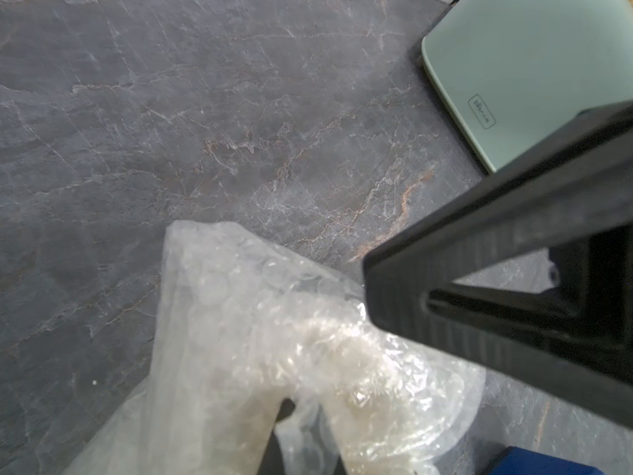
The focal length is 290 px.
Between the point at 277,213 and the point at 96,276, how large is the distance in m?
0.117

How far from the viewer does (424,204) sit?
0.326 m

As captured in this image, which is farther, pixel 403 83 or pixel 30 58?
pixel 403 83

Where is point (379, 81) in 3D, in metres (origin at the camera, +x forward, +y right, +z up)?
(0.346, 0.071, 0.166)

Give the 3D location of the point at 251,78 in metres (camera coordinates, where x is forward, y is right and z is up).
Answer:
(0.241, -0.054, 0.122)

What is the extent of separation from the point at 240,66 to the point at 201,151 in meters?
0.087

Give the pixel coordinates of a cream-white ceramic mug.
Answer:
(340, 338)

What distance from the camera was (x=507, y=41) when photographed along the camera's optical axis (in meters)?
0.306

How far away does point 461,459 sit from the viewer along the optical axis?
0.822 ft

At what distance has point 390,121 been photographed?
33.5 centimetres

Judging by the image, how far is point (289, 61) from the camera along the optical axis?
27.3cm

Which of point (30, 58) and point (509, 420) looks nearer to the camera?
point (30, 58)

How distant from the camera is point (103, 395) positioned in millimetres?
133

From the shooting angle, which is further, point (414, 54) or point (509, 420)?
point (414, 54)

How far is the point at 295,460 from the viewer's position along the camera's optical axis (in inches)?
2.73

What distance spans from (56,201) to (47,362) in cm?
7.5

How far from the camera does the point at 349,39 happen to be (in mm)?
337

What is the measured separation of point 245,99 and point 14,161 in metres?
0.148
